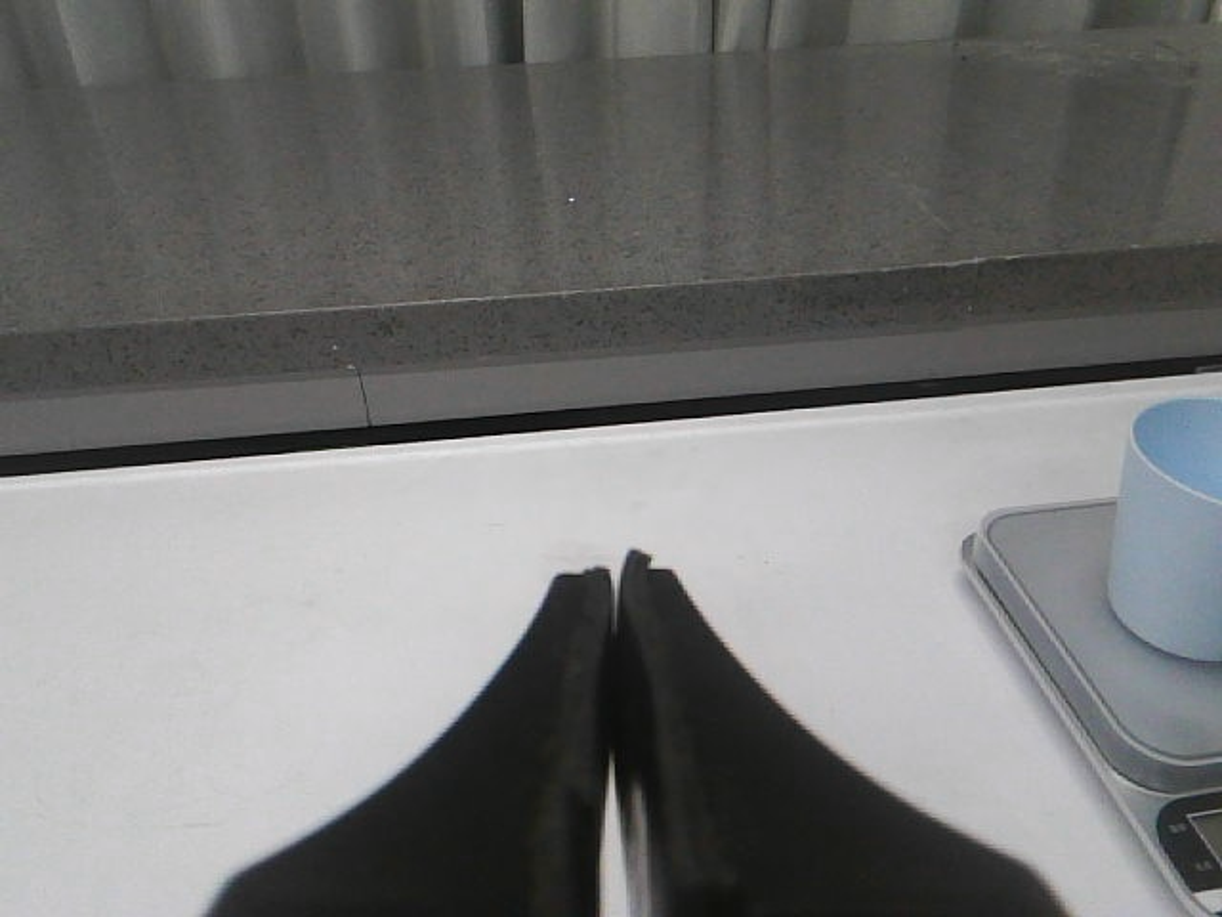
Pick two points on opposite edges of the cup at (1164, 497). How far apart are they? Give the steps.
Real span ≈ 9.6 cm
Opposite edges: (1164, 402), (1164, 650)
Apparent span = 650 - 402 = 248 px
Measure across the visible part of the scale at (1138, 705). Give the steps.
Real span ≈ 5.2 cm
Opposite edges: (1074, 735), (1186, 661)
Apparent span = √((1186 - 1074)² + (735 - 661)²) = 134 px
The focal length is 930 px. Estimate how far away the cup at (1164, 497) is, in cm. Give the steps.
Distance = focal length · real span / apparent span = 930 · 9.6 / 248 = 36.0 cm
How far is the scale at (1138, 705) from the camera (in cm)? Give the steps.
Distance = focal length · real span / apparent span = 930 · 5.2 / 134 = 36.1 cm
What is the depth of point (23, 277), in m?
0.588
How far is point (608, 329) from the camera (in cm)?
55.6
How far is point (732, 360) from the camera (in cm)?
58.6
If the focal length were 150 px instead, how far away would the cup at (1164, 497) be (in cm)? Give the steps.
Distance = focal length · real span / apparent span = 150 · 9.6 / 248 = 5.8 cm
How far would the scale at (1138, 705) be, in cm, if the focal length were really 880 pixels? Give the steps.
Distance = focal length · real span / apparent span = 880 · 5.2 / 134 = 34.1 cm
